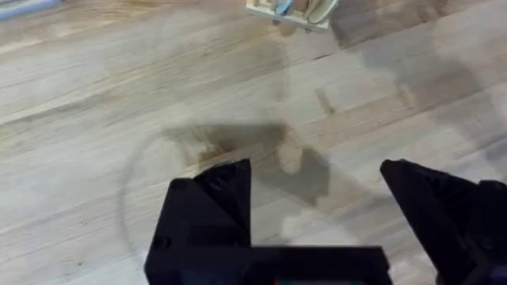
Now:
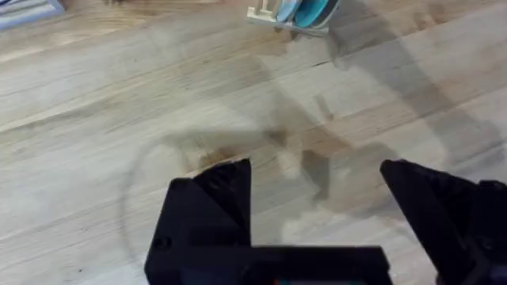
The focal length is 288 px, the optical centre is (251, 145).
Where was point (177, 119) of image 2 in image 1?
[177, 113]
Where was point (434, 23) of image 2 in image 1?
[437, 15]
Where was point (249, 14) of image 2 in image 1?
[248, 5]
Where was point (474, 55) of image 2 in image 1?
[478, 48]
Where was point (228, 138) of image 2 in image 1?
[228, 131]
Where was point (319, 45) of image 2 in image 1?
[320, 38]
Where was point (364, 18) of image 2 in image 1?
[366, 10]
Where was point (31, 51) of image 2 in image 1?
[28, 43]
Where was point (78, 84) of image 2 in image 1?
[76, 77]
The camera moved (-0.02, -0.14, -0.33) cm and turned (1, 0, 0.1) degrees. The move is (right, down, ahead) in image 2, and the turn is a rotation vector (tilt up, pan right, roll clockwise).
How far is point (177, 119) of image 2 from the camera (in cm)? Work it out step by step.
Same point in image 1: (177, 113)
Lens distortion: small
Without the rotation = (177, 113) rotated by (-1, 0, -0.1) degrees = (177, 118)
Parallax in y = 118 − 119 = -1 px, too small to triangulate
Depth by eye ≈ 42.2 cm
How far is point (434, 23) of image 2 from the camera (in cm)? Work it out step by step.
Same point in image 1: (437, 15)
Lens distortion: small
Without the rotation = (437, 15) rotated by (-1, 0, -0.1) degrees = (435, 21)
Parallax in y = 21 − 23 = -2 px, too small to triangulate
Depth by eye ≈ 48.1 cm
